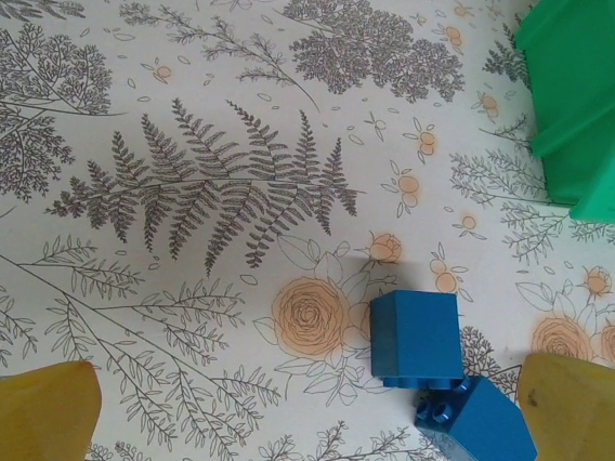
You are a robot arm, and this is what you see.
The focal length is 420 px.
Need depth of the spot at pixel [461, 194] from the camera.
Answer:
25.9 cm
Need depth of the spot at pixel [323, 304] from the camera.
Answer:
21.7 cm
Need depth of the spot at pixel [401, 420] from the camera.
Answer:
20.8 cm
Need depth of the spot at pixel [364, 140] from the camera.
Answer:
25.5 cm
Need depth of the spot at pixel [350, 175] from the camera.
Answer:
24.5 cm
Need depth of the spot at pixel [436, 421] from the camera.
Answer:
19.1 cm
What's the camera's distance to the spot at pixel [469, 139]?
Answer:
27.5 cm
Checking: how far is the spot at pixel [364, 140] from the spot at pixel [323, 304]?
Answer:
10.4 cm
